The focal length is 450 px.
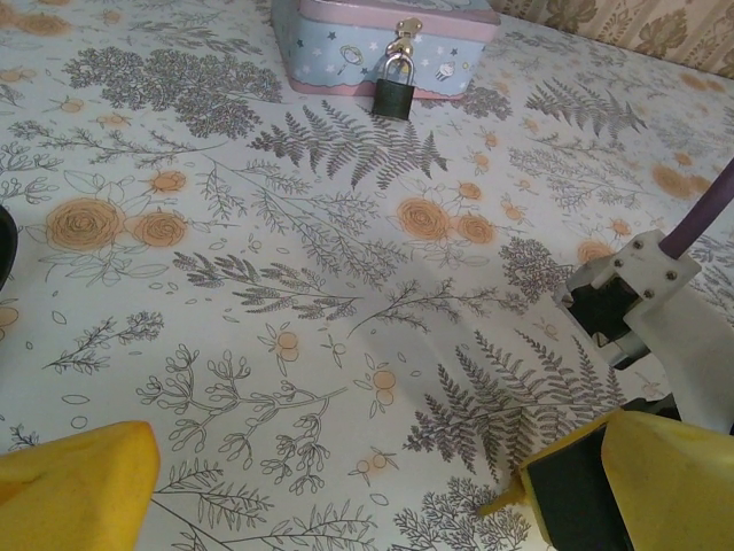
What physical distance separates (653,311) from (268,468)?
0.584 feet

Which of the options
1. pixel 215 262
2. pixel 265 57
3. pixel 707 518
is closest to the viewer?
pixel 707 518

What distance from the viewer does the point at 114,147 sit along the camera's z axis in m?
0.294

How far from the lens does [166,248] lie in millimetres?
261

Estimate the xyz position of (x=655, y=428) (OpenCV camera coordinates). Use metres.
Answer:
(0.052, 0.028, 0.080)

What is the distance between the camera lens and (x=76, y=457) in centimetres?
7.5

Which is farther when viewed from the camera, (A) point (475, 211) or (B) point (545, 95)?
(B) point (545, 95)

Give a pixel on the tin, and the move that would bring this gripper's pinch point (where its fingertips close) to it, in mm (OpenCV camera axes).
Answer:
(345,47), offset (-22, -214, 255)

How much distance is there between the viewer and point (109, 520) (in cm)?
8.0

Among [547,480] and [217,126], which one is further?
[217,126]

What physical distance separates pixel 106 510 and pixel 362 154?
0.307m

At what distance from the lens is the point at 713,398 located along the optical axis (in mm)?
155

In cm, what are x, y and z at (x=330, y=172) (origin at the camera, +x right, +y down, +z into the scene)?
(-3.0, -7.6, 33.0)

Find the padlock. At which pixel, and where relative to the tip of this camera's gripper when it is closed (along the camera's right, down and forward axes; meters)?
(396, 93), offset (0.019, -0.185, 0.275)

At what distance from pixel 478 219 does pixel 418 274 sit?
80mm

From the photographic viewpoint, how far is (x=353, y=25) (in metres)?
0.335

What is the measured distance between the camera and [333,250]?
0.953ft

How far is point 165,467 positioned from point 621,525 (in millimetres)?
189

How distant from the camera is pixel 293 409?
0.228 m
